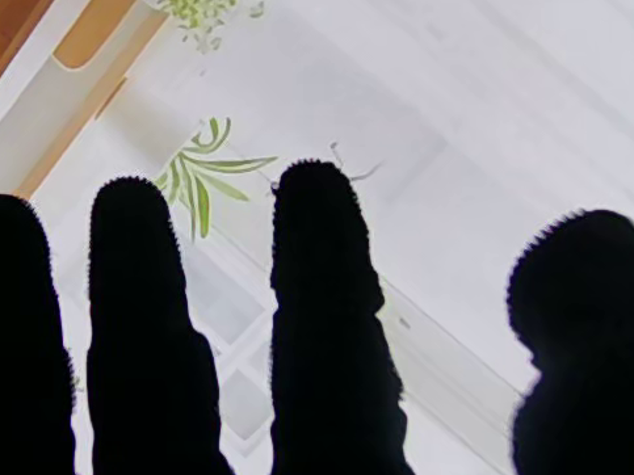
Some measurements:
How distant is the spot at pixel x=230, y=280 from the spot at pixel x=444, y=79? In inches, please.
7.0
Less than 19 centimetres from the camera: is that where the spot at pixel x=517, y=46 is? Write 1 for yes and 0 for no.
0
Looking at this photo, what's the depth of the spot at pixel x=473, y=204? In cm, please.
45.2
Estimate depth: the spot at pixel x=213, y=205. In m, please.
0.444
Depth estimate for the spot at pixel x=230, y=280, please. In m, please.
0.456
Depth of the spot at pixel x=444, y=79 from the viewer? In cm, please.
43.6
